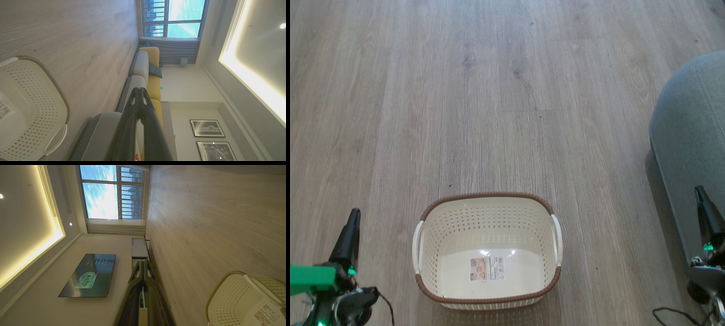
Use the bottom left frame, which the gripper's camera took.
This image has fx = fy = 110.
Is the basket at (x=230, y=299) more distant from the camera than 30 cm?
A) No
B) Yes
B) Yes
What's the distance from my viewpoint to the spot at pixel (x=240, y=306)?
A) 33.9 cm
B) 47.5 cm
B) 47.5 cm
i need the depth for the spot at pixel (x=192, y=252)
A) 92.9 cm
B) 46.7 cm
A) 92.9 cm
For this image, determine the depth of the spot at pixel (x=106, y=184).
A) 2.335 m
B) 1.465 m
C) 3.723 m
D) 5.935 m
C) 3.723 m
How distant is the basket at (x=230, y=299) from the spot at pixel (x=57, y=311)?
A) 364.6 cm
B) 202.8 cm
B) 202.8 cm
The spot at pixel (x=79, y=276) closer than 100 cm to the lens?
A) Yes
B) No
B) No
